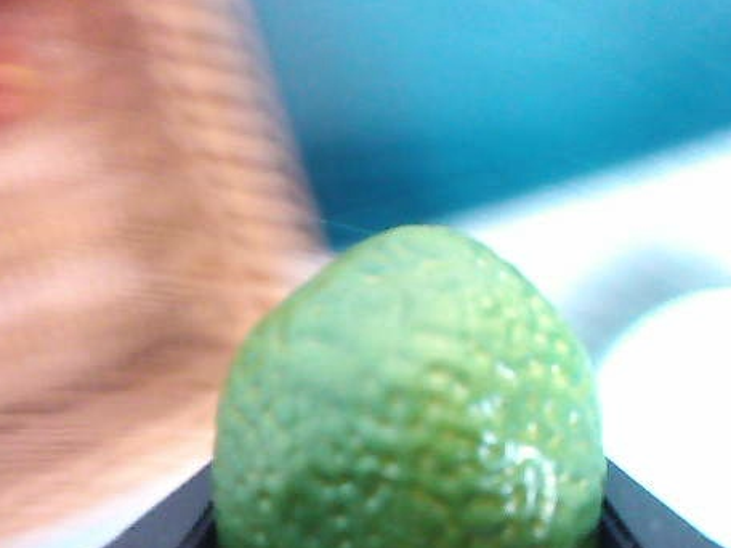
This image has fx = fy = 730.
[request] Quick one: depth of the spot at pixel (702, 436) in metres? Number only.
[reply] 0.297
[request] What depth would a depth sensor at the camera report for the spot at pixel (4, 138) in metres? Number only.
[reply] 0.269
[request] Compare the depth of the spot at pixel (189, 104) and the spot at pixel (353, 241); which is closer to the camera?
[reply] spot at pixel (189, 104)
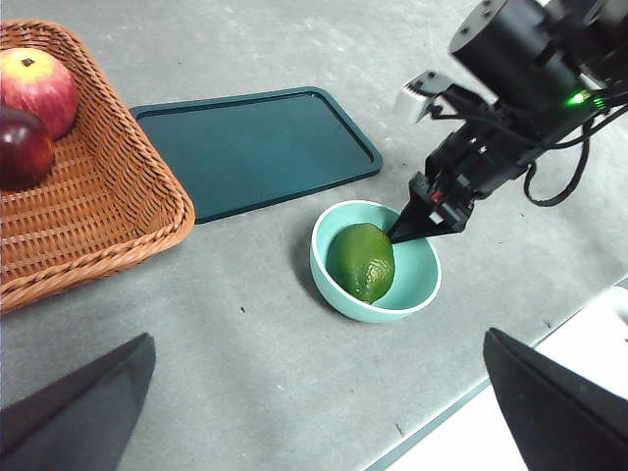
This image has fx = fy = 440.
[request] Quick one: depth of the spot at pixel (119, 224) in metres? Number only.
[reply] 0.384
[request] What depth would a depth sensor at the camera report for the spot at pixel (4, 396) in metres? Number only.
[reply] 0.290
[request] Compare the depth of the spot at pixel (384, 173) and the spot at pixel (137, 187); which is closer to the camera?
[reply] spot at pixel (137, 187)
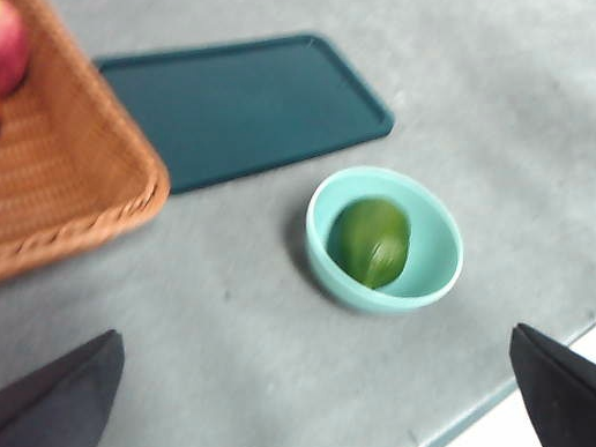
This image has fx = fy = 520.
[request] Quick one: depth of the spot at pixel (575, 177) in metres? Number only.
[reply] 0.572
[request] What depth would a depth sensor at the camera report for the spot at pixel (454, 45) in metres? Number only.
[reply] 0.670
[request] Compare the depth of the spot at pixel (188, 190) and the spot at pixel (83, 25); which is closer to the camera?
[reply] spot at pixel (188, 190)
